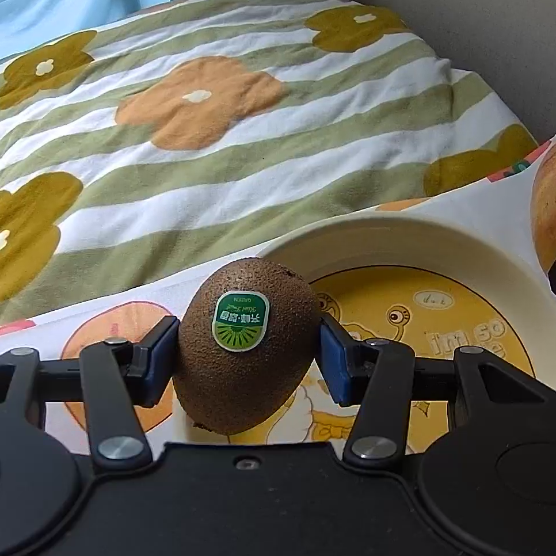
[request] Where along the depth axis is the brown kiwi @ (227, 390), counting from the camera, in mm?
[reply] 125 mm
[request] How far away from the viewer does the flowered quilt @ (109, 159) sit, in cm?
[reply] 63.4 cm
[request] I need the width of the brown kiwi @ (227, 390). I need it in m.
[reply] 0.043 m
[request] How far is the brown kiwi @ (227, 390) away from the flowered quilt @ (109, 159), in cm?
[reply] 57.2 cm
